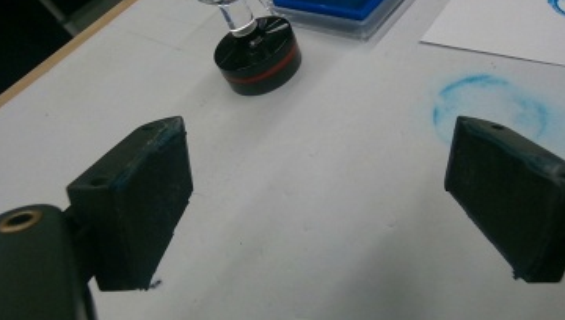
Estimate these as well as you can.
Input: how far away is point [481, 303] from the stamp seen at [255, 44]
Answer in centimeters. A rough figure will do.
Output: about 17 cm
